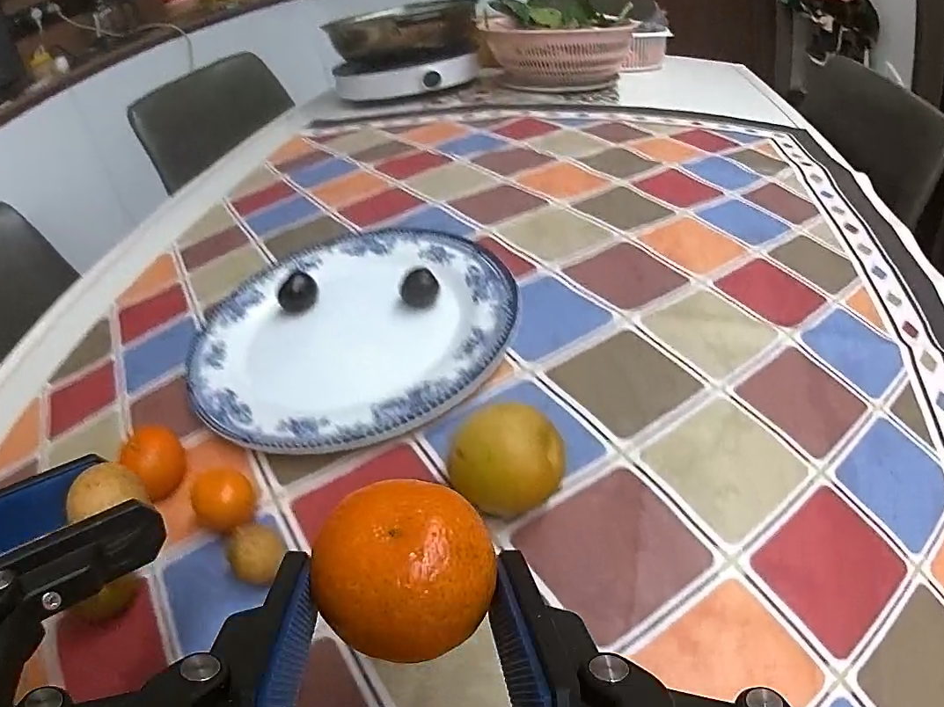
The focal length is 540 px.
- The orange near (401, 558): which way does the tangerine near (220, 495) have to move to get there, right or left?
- Right
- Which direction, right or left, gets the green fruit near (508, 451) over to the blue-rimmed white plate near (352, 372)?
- Left
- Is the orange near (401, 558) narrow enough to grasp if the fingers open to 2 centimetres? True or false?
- False
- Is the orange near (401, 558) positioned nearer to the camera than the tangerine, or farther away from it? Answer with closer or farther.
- Closer
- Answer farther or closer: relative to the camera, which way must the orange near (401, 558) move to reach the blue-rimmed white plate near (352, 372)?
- Farther
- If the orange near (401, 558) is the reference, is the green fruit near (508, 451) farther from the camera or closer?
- Farther
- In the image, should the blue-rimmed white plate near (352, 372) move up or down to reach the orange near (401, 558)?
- Down
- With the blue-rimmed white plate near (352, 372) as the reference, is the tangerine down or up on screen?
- Down
